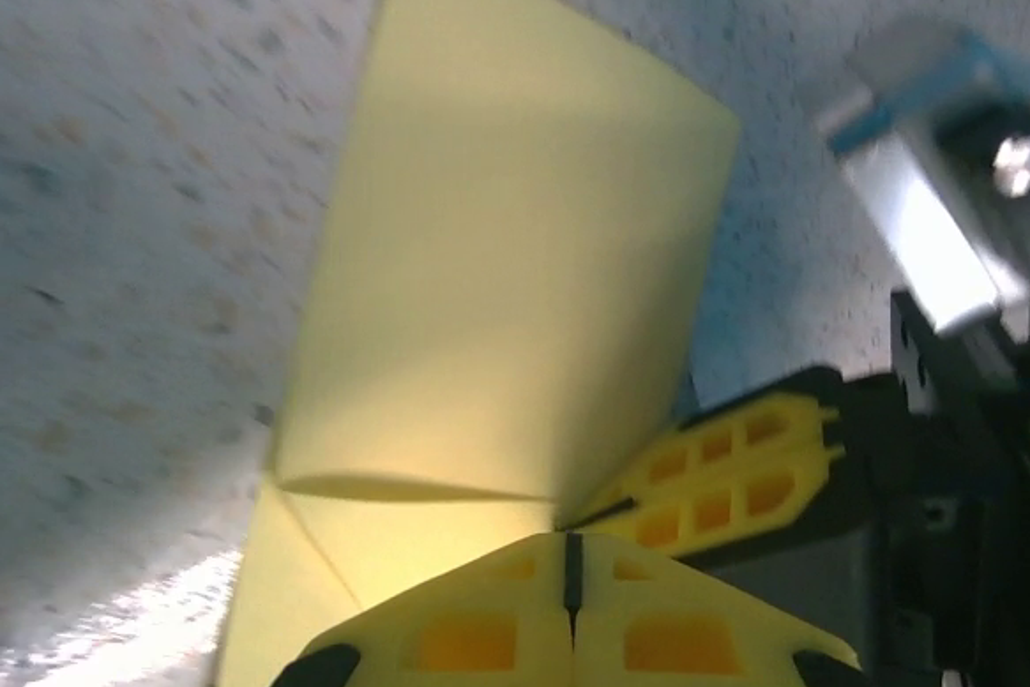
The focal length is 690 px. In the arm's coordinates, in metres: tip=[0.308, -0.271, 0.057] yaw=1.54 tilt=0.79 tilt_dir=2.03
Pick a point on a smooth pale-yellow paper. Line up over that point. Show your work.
Smooth pale-yellow paper: at (497, 331)
Where the gripper would land: (410, 479)
Error right in the image ~ 0.019 m
Error up in the image ~ 0.027 m
Image right, in the arm's axes = (cos(yaw), sin(yaw)) = (cos(1.54), sin(1.54)) = (0.031, 1.000)
Image up, in the arm's axes = (-sin(yaw), cos(yaw)) = (-1.000, 0.031)
Move = error right * image right + error up * image up = 0.019 * (0.031, 1.000) + 0.027 * (-1.000, 0.031) = (-0.026, 0.020) m
New position = tip + move = (0.308, -0.271) + (-0.026, 0.020) = (0.282, -0.251) m
Length of the move = sqrt((-0.026)**2 + 0.020**2) = 0.033 m
Lined up before the move (within 0.02 m)? 0.033 >= 0.02, so no
